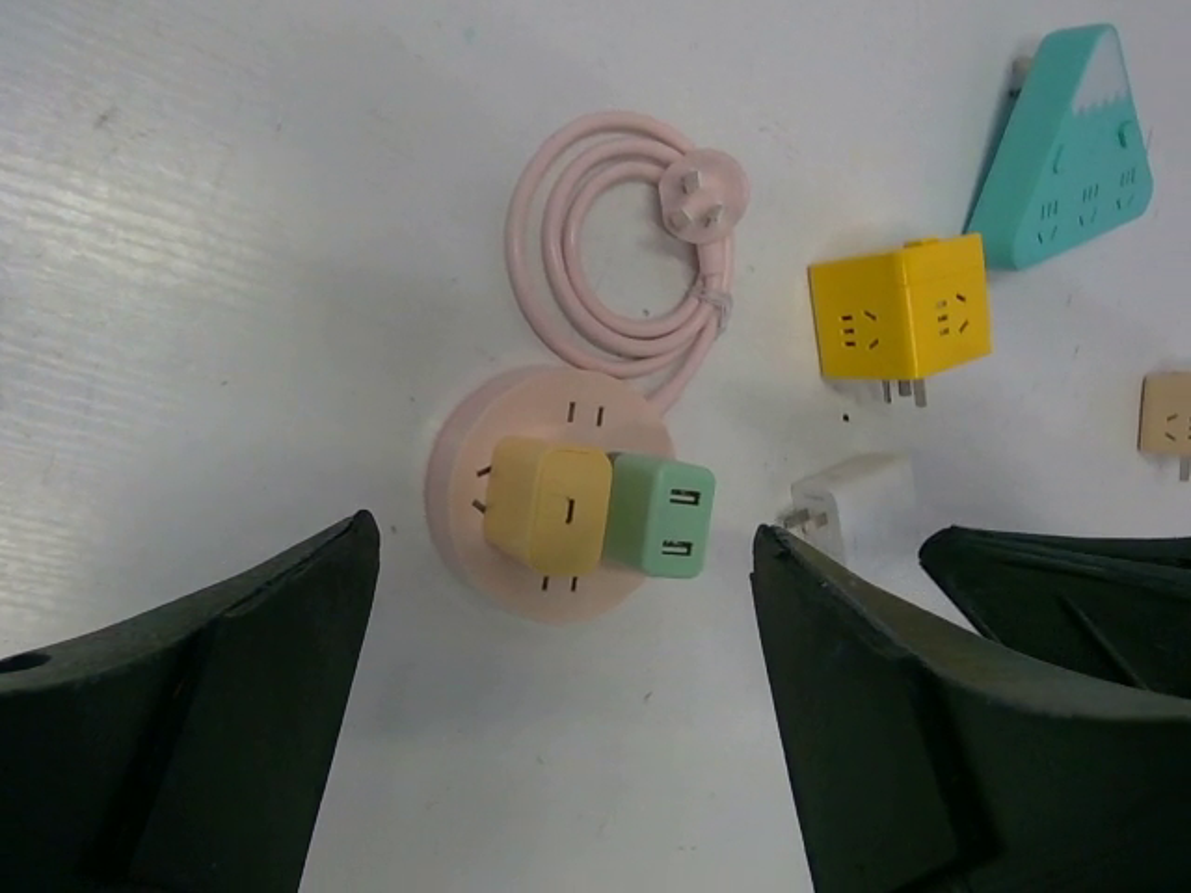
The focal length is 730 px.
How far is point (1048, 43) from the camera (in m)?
0.401
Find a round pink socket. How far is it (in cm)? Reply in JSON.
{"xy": [559, 402], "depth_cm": 27.7}
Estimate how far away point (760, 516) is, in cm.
36.8
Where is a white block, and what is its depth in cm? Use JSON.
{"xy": [853, 506], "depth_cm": 35.5}
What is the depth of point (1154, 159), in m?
0.510
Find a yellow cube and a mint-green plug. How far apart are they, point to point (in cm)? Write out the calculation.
Yellow cube: pixel (899, 320), depth ≈ 32.7 cm
Mint-green plug: pixel (661, 518), depth ≈ 24.9 cm
Difference across the image ≈ 14.1 cm
Depth difference = 32.7 − 24.9 = 7.8 cm
Straight-line distance = √(difference across the image² + depth difference²) = √(14.1² + 7.8²) = 16.1 cm
